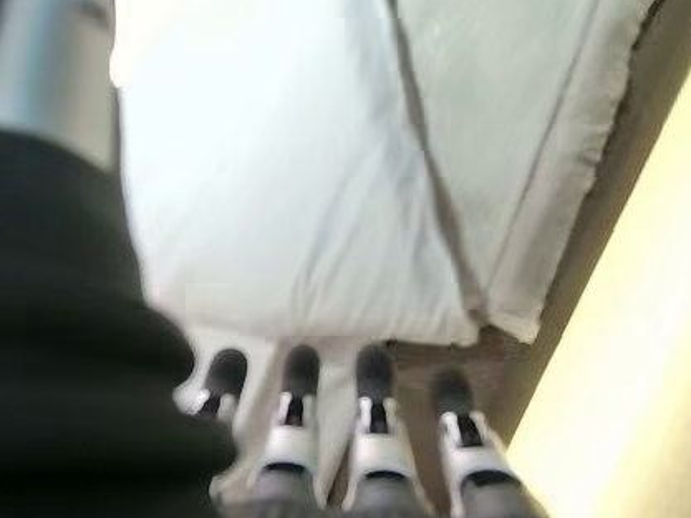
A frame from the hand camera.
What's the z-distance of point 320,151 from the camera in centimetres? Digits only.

60.6

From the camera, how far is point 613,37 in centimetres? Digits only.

61.1

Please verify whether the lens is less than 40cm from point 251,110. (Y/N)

N.

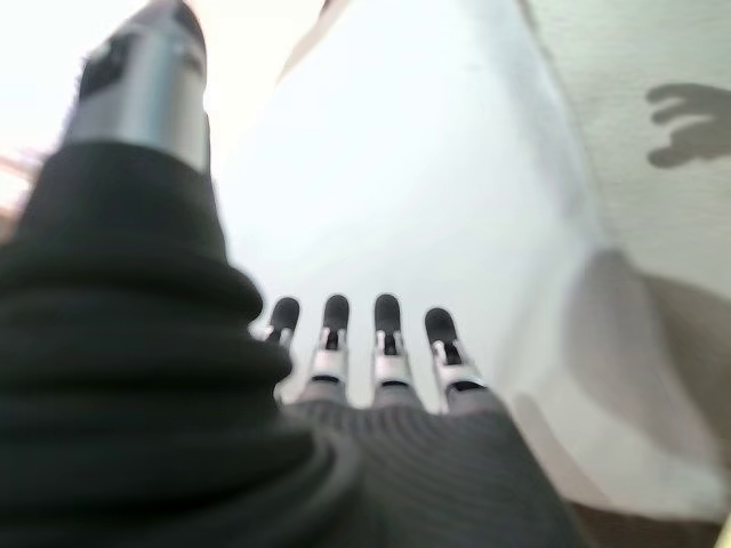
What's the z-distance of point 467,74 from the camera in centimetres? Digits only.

45.5

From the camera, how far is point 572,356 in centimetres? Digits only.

30.4

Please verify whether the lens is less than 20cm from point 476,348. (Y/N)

N.

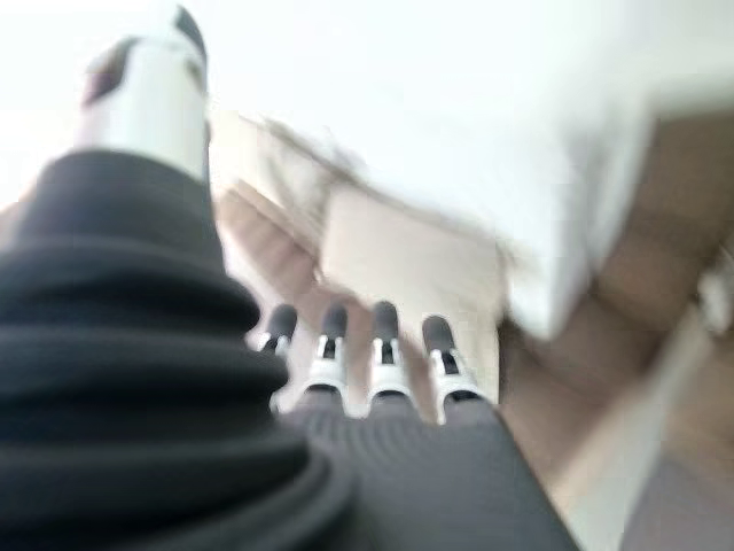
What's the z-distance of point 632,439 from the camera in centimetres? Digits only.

73.3

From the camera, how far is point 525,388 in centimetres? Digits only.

81.7

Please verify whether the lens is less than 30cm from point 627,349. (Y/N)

N.

